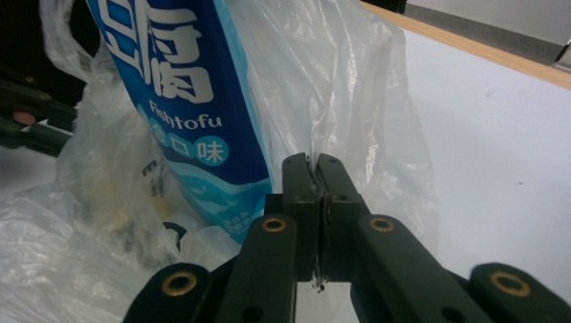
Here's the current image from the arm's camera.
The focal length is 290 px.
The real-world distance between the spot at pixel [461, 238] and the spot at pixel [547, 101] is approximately 17.4 centimetres.
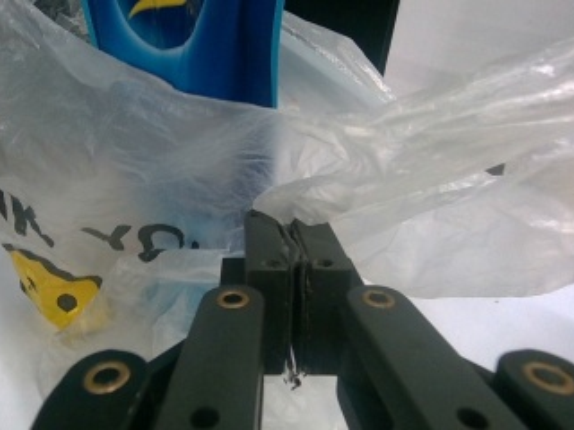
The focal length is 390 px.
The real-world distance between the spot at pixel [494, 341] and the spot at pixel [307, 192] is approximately 22.2 centimetres.
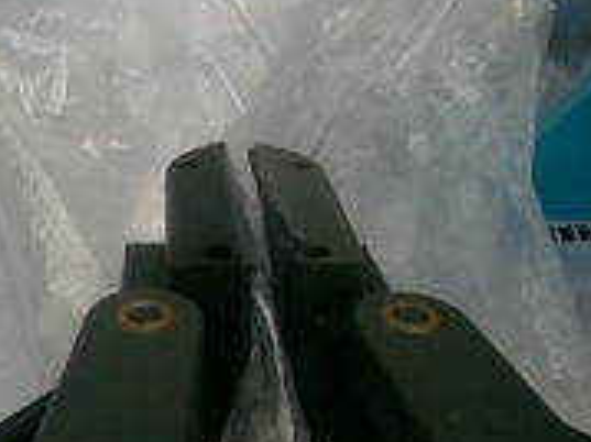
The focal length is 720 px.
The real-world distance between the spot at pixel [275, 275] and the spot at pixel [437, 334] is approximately 2.1 centimetres.
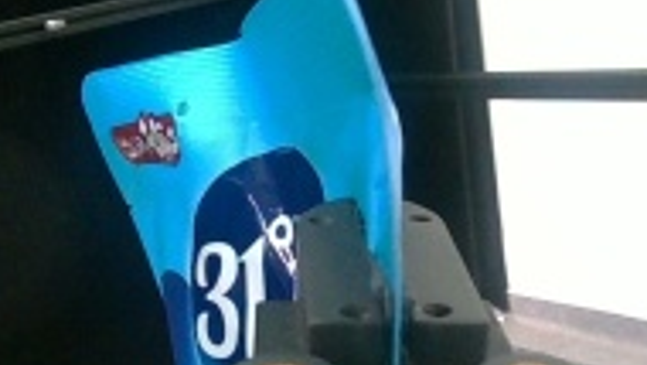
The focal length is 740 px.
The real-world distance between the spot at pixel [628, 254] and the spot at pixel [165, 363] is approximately 108.8 centimetres.
